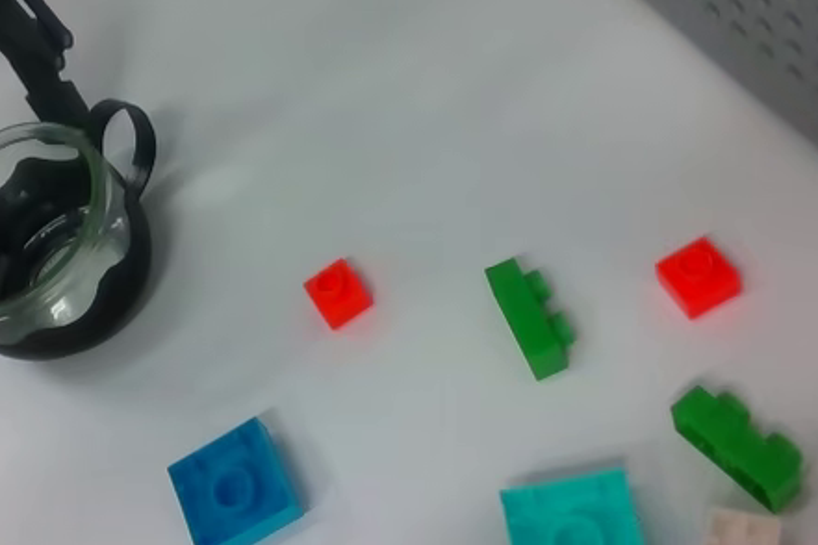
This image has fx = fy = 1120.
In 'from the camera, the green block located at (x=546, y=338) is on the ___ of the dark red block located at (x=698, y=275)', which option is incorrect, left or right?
Right.
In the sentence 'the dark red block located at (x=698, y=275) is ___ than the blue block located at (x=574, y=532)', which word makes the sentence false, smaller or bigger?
Bigger.
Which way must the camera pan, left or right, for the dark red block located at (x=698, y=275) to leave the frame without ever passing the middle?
Left.
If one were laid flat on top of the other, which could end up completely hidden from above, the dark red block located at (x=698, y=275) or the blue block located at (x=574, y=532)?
The dark red block.
